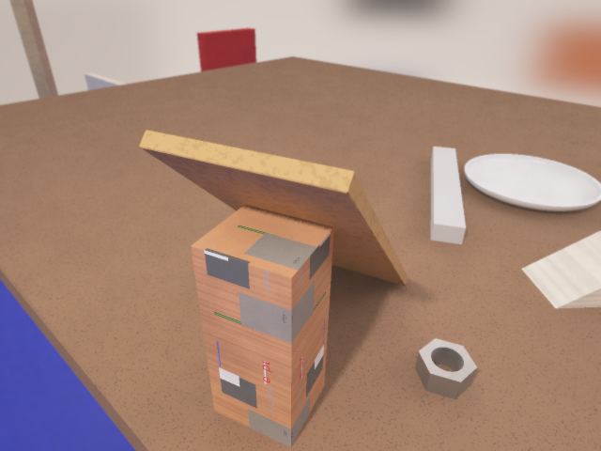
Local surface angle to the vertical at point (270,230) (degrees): 90°
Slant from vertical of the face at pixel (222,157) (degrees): 44°
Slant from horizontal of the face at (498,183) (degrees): 0°
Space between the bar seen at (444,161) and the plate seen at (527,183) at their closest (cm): 0.9 cm
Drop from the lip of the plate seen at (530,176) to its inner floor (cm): 1.3 cm
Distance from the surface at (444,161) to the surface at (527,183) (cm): 10.7 cm
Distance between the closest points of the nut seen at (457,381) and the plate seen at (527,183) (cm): 25.7 cm
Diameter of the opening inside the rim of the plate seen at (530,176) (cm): 15.2 cm
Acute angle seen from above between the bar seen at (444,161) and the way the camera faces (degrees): 15°
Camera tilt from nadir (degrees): 59°
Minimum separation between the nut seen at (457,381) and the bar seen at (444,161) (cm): 15.9 cm
